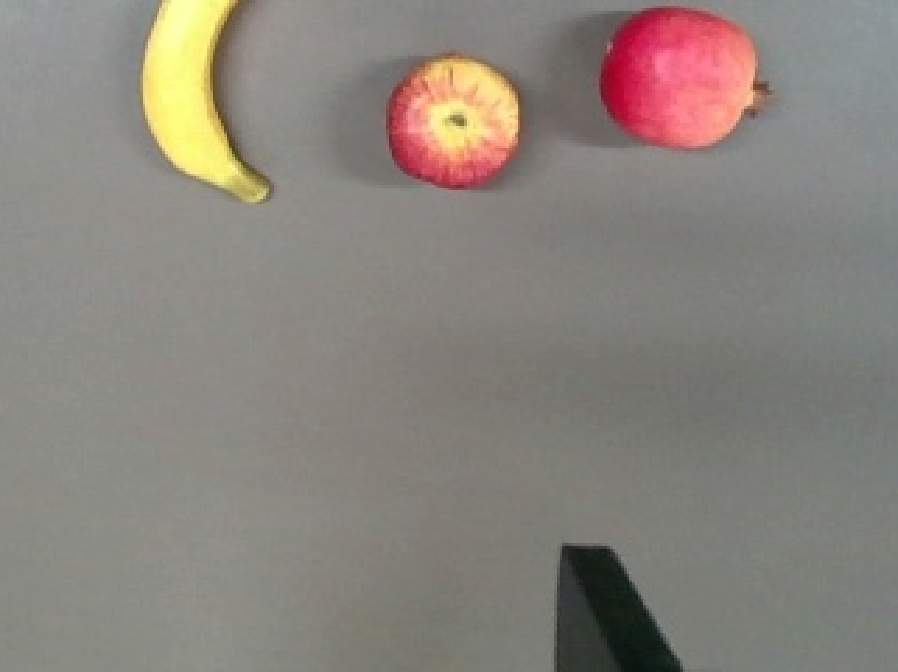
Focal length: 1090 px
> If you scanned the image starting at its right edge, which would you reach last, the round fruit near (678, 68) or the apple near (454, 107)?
the apple
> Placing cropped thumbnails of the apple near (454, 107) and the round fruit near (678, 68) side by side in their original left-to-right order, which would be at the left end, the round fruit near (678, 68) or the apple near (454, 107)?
the apple
